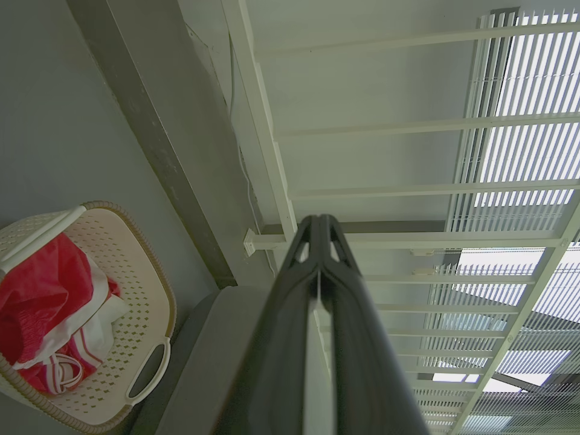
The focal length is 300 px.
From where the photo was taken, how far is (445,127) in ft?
2.08

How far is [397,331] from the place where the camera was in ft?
4.29

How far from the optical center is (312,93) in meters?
0.89

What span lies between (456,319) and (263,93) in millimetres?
1177

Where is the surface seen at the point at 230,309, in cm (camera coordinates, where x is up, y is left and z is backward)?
(-21.6, 14.0, -71.1)

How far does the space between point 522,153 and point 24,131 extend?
3.730ft

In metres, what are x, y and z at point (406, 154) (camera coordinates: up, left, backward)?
(0.218, -0.401, -0.985)

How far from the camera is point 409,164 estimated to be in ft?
3.31

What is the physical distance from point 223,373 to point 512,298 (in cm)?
109.5

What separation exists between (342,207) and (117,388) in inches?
35.16

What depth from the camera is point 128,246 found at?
1.520 feet

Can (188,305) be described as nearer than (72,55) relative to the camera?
No

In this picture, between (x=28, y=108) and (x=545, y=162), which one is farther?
(x=545, y=162)

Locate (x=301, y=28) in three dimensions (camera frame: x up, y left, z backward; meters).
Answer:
(0.501, -0.030, -0.754)

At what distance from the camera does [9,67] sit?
0.40 metres

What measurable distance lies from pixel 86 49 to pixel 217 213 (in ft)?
1.49

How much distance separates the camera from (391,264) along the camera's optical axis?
1.17 meters

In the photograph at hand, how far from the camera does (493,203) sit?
939mm

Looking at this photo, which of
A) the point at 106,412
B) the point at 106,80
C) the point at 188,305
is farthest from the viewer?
the point at 188,305

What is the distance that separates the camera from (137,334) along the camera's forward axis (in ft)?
1.66

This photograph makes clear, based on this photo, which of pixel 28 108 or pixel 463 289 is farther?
pixel 463 289

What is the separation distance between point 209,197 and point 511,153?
87.4 cm

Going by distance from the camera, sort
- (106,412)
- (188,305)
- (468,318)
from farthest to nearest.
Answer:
1. (468,318)
2. (188,305)
3. (106,412)
